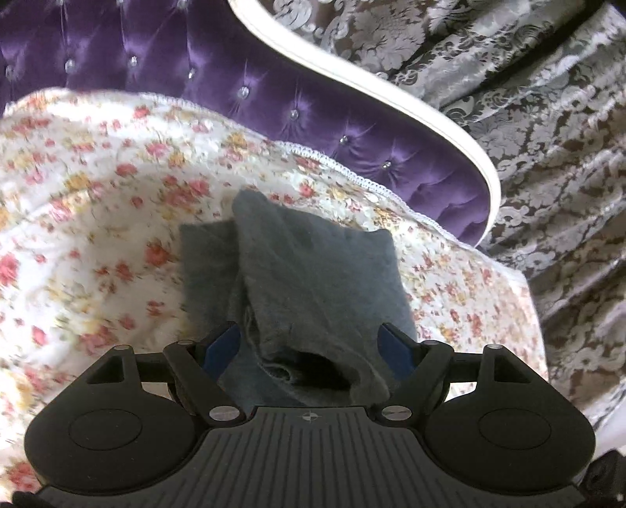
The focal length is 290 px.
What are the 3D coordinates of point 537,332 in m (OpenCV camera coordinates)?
(0.640, 0.200, 0.616)

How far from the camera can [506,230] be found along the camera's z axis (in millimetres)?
667

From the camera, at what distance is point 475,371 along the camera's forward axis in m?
0.081

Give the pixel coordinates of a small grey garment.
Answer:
(313,274)

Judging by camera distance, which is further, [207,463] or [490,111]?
[490,111]

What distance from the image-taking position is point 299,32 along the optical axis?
0.355 m

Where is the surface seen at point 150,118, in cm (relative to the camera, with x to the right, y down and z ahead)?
(-18.6, -16.7, 27.5)

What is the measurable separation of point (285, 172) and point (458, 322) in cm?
33.4

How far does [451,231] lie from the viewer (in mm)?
607

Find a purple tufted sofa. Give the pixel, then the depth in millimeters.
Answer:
[274, 98], 394 millimeters

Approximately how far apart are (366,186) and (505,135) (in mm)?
341

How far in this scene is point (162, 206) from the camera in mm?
239

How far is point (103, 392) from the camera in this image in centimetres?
6.0

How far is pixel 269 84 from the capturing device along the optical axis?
1.242 feet

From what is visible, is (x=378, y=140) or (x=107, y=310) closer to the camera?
(x=107, y=310)

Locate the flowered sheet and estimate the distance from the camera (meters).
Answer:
(98, 235), 0.185 meters

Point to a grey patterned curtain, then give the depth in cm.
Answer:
[528, 117], 41.3 cm

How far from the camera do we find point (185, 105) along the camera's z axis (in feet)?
1.101

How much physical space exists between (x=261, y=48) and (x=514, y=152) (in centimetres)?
54.9

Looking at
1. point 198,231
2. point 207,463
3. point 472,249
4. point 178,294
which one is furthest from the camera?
point 472,249

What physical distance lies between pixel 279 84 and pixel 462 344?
18.54 inches
